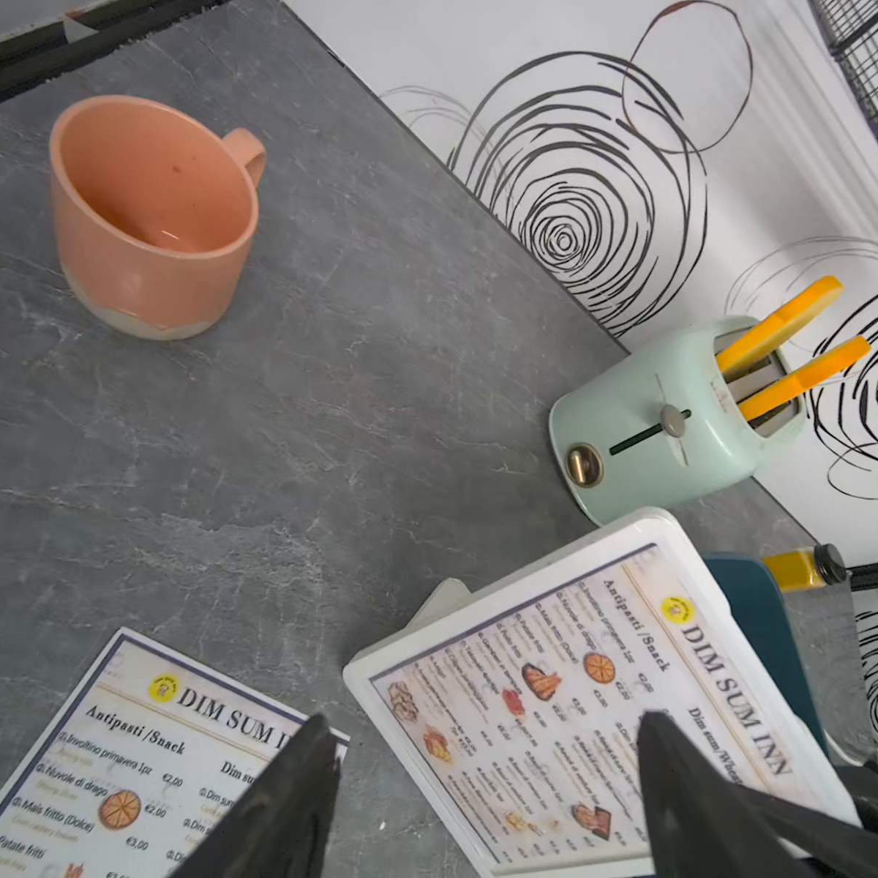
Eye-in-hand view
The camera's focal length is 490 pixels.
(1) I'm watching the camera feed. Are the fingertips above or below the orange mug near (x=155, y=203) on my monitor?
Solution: below
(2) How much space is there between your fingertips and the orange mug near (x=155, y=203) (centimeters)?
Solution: 33.9 cm
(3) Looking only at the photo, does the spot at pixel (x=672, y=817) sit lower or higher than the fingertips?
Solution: lower
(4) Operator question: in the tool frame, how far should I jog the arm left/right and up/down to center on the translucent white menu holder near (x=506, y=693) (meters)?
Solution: right: 0.011 m, down: 0.128 m
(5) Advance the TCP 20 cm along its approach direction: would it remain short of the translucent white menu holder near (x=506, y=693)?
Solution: nope
